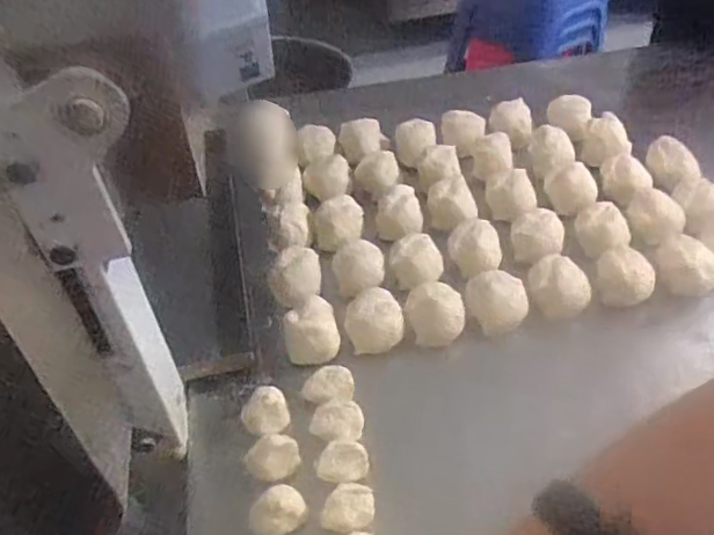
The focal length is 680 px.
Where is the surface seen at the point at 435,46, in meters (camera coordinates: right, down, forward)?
(0.293, -0.827, 2.540)

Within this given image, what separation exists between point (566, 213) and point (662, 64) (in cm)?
36.5

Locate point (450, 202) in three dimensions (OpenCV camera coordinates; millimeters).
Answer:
(89, -62, 644)

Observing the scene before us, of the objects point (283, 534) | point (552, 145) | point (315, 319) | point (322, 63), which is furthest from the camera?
point (322, 63)

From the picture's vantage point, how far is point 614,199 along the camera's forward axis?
2.159 feet

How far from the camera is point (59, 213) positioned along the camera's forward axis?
33.3 centimetres

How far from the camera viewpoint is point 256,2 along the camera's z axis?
1.265m

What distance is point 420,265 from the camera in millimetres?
594

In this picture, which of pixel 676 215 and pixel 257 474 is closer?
pixel 257 474

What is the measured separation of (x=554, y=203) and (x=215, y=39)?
0.844m

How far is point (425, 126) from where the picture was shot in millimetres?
733

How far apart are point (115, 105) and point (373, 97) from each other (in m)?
0.622

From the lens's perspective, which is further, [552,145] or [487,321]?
[552,145]

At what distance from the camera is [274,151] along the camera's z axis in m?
0.746

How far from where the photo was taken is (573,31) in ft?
6.033

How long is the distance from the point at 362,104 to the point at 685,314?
0.485m

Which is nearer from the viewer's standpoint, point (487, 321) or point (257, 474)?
point (257, 474)

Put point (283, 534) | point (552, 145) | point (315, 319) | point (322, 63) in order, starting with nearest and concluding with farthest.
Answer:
point (283, 534) → point (315, 319) → point (552, 145) → point (322, 63)

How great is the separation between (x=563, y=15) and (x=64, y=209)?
1.726 meters

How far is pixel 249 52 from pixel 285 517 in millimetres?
1058

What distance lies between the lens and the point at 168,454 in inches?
19.28

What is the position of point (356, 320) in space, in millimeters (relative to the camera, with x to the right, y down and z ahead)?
(0, 43, 556)

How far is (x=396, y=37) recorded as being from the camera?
8.433 feet
